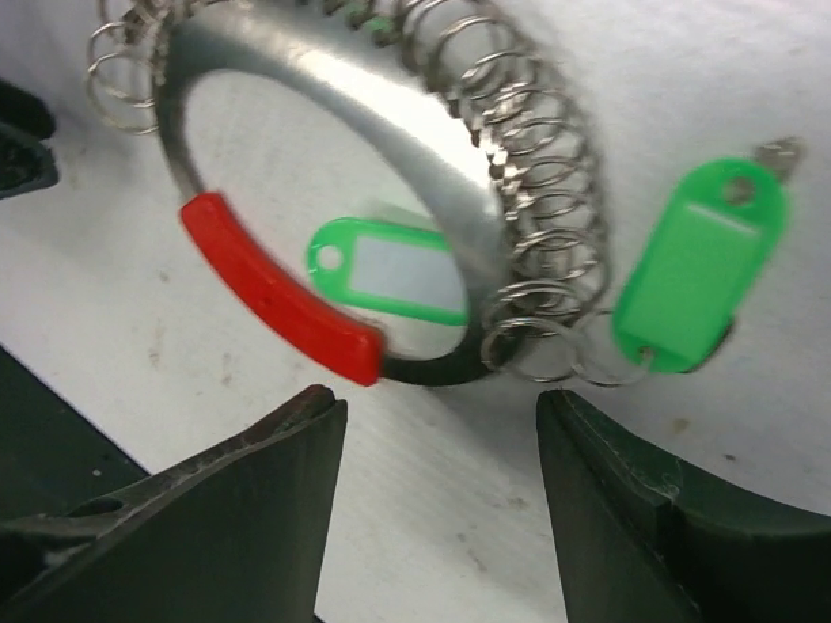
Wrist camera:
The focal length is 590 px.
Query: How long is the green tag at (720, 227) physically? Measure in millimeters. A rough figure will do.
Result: About 46mm.
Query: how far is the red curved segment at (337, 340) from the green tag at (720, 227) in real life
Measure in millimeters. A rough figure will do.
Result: About 104mm.
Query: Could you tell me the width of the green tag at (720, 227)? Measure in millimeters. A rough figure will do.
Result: About 22mm.
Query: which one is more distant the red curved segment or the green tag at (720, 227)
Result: The red curved segment.
